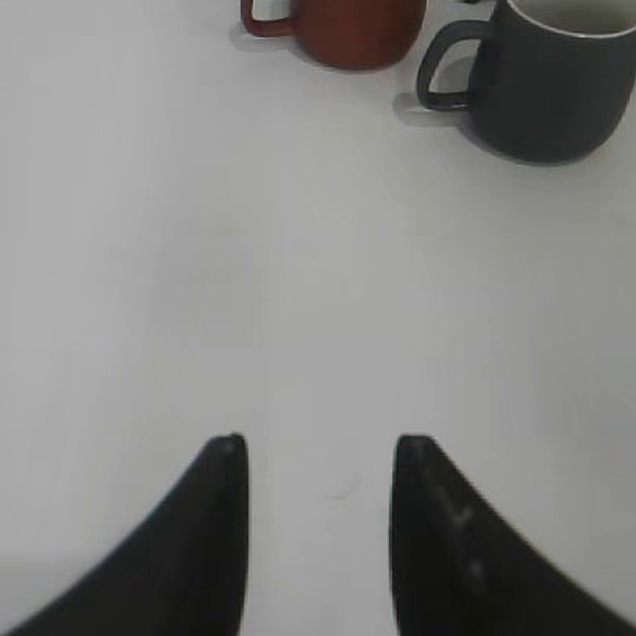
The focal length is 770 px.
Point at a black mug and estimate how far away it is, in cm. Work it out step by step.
Location: (544, 99)
Edges: (472, 20), (627, 98)
Span in pixels = sqrt((627 - 472)**2 + (98 - 20)**2) = 174 px
True span ~ 9.6 cm
Distance = focal length * true span / span in pixels = 770 * 9.6 / 174 = 42.5 cm
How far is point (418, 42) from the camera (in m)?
0.54
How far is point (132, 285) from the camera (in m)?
0.38
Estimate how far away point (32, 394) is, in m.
0.33
